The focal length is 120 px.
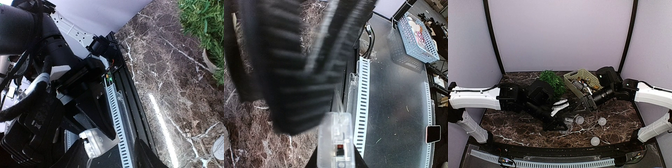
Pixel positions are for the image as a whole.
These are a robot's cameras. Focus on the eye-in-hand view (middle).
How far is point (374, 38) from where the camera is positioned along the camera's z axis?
43.3 centimetres

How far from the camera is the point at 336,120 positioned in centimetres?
6.2

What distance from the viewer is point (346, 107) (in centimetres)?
31.8

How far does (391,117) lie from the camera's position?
1.133 ft

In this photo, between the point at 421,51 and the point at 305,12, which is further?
the point at 421,51

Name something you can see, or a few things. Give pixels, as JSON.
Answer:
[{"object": "clear plastic box", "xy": [336, 140]}]

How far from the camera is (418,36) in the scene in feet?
1.601

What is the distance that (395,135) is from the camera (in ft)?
1.076

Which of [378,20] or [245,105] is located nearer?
[245,105]

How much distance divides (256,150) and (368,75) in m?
0.386

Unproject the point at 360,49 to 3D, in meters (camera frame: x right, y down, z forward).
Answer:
(0.097, -0.121, 0.403)

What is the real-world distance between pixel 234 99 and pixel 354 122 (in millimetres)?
330

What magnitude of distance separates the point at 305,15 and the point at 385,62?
0.346 m

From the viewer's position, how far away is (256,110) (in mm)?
253

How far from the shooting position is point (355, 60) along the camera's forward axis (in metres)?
0.381

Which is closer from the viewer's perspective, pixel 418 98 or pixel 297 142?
pixel 297 142

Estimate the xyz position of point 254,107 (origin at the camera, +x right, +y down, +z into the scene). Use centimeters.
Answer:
(-19.7, 5.7, 25.3)

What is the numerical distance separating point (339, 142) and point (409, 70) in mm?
519
